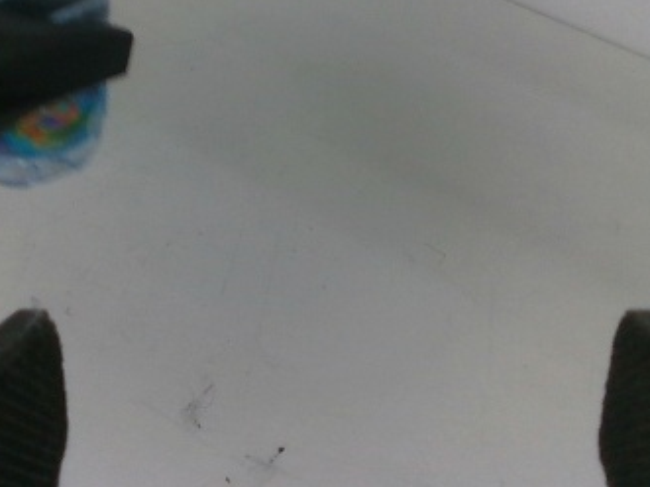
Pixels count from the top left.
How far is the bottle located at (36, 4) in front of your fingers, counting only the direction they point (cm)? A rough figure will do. 22
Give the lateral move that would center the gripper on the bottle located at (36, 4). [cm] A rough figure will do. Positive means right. -10
